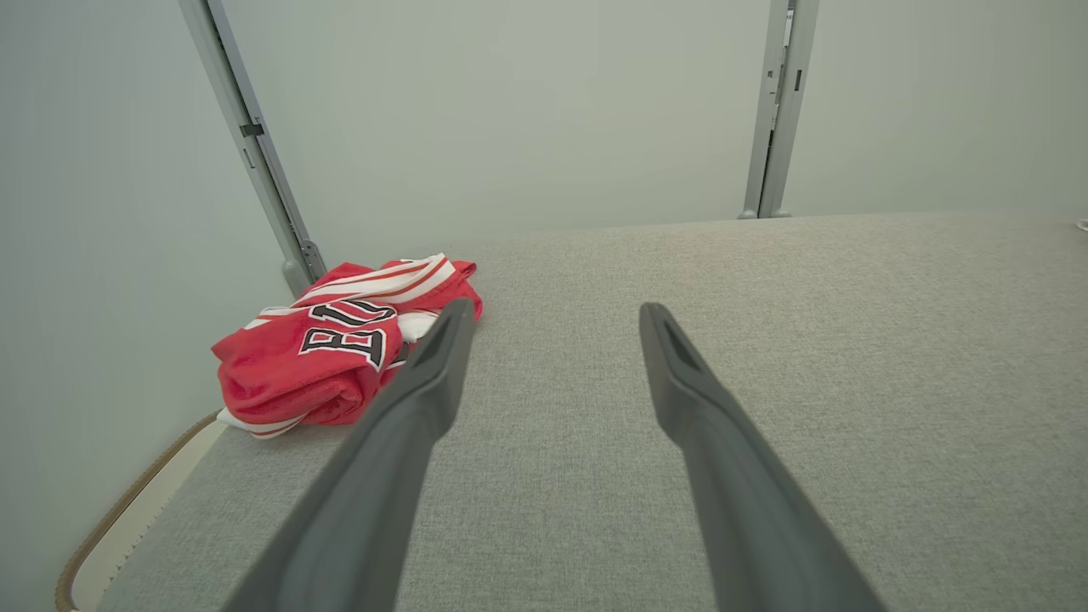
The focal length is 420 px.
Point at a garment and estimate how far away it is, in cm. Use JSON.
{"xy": [311, 359], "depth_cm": 25.0}
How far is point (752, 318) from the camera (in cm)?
31.9
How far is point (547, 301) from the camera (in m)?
0.37
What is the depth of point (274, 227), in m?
0.80
